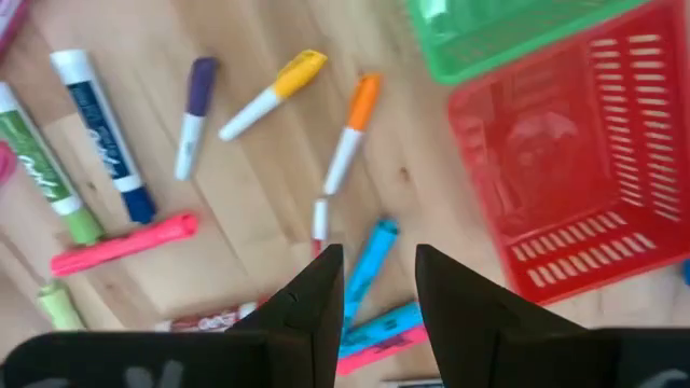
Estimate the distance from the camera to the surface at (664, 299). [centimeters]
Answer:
Measured from the camera, the surface at (664, 299) is 29.1 centimetres away.
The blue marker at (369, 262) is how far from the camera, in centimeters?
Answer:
The blue marker at (369, 262) is at a depth of 26.3 centimetres.
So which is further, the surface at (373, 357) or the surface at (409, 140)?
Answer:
In this photo, of the surface at (373, 357) and the surface at (409, 140), the more distant one is the surface at (373, 357).
